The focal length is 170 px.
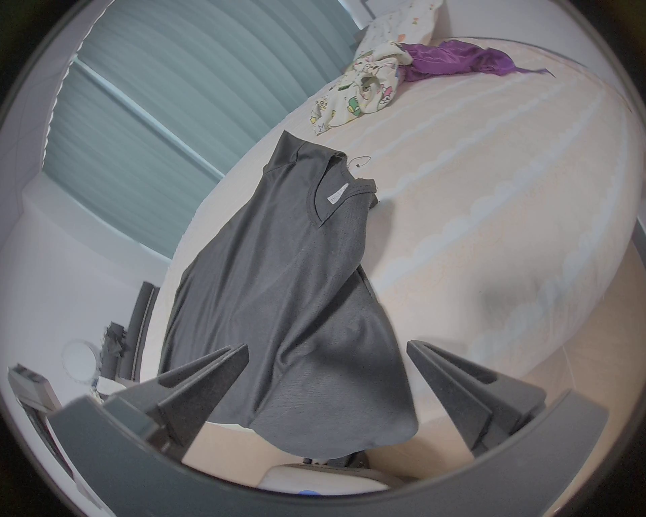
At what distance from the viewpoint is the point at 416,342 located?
0.09 m

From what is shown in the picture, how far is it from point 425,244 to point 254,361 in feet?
0.62

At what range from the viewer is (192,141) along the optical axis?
3.698 ft

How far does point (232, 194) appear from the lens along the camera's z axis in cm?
58.9

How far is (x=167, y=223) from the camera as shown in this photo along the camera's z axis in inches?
64.06

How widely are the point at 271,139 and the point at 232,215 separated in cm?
55.6

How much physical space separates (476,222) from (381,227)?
8.0cm

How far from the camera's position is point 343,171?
22.6 centimetres

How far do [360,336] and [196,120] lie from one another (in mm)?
1856

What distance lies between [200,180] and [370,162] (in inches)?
73.79

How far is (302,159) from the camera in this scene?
31.2 cm

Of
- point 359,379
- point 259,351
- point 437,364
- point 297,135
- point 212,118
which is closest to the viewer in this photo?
point 437,364

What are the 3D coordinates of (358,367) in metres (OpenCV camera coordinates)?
(0.024, 0.073, 0.105)

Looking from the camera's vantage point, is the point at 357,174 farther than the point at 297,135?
No

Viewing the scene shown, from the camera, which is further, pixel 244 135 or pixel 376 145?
pixel 244 135

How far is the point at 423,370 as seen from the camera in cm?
7.1

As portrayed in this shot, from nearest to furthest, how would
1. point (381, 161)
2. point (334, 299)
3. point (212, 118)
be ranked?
1. point (334, 299)
2. point (381, 161)
3. point (212, 118)

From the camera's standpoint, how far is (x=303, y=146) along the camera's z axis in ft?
1.05

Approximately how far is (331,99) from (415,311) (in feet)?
1.47

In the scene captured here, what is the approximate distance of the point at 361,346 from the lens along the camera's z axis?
4.34 inches

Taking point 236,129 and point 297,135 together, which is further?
point 236,129

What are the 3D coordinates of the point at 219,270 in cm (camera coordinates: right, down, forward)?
(-20.2, 2.2, 31.2)

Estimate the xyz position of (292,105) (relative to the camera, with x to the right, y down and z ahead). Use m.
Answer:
(-0.252, -1.280, 1.162)
